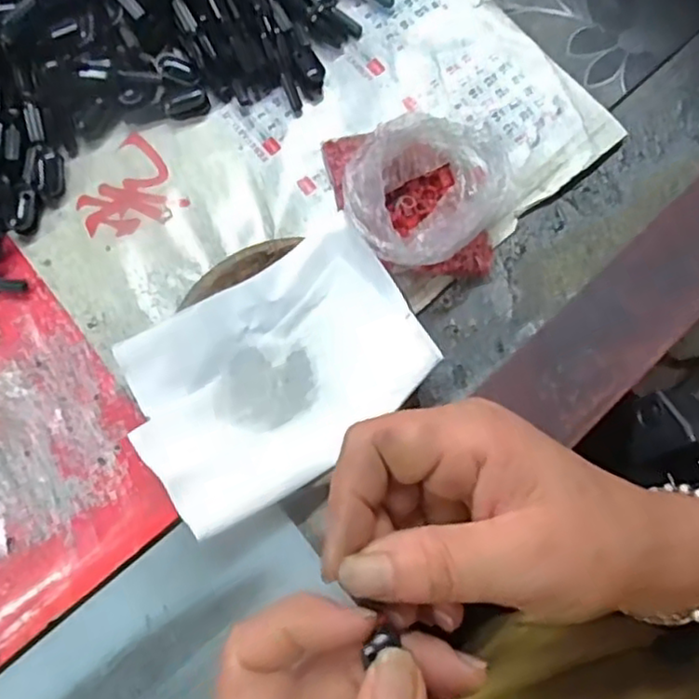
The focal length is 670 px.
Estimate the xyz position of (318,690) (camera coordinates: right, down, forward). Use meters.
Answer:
(-0.009, 0.103, 0.218)

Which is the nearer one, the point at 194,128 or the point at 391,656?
the point at 391,656

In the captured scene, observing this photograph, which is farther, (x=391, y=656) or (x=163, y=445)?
(x=163, y=445)

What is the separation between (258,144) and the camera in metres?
0.337

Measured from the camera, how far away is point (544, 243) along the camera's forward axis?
32.8 cm

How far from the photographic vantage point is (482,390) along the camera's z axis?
1.032 feet

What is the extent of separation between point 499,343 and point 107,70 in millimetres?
236

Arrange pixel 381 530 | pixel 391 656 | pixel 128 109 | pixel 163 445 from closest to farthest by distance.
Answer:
pixel 391 656 → pixel 381 530 → pixel 163 445 → pixel 128 109

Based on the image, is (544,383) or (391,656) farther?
(544,383)

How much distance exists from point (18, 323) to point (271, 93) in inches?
6.72

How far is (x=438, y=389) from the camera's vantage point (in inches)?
12.57

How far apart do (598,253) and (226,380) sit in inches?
7.57

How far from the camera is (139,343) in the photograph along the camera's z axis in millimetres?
294

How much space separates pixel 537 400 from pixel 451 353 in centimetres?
4.5

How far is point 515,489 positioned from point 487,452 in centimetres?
1.4

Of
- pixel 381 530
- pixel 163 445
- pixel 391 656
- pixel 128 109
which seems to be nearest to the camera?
pixel 391 656

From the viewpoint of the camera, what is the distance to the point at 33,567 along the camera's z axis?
30.9 cm

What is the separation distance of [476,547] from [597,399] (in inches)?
5.32

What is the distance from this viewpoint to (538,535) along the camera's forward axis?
210 mm

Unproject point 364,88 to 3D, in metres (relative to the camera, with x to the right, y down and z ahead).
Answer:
(0.008, -0.138, 0.340)

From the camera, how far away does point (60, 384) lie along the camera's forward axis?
0.320 metres

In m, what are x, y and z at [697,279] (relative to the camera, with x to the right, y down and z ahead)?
(0.171, -0.034, 0.320)

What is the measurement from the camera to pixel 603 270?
326 mm
